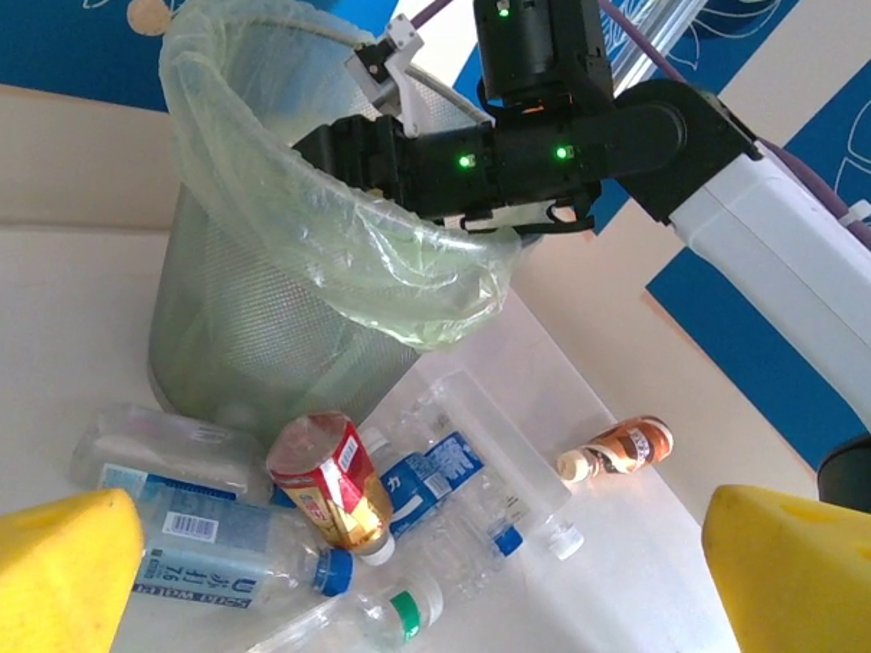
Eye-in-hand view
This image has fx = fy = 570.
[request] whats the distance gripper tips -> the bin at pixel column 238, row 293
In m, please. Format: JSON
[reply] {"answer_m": 0.292}
